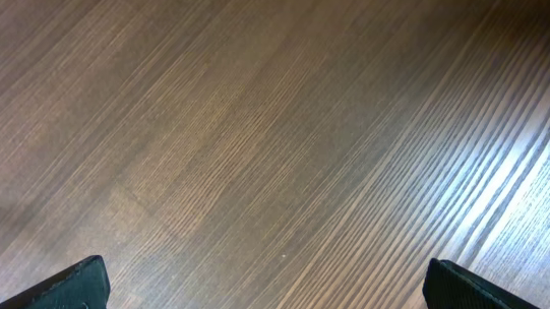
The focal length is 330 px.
Work out how far the spot at (415, 270) is from the camera's viewpoint. Measure in centimeters. A rough figure will do.
Answer:
35 centimetres
i need the depth for the spot at (414, 106)
Measure in centimeters. A rough figure will do.
Answer:
38 centimetres
Please give distance of the spot at (118, 305) from the spot at (260, 16). Measure in centimeters. A rough figure will do.
Answer:
36 centimetres
How far off is the spot at (415, 270) from the spot at (142, 34)? Measure in centimeters. A rough figure will do.
Answer:
41 centimetres
How far back from the lens is the spot at (256, 178)? Measure in centimeters. A rough figure will do.
Answer:
37 centimetres
At what distance from the camera does the spot at (260, 16) appear? Measure in centimeters. A rough figure will do.
Answer:
39 centimetres
Depth reading at the spot at (142, 34)? Measure in centimeters. A rough figure will do.
Answer:
39 centimetres
Tell me how far into the scene the spot at (514, 172) sits, measured from the camera. Measure in centimeters. A rough figure will do.
Answer:
37 centimetres
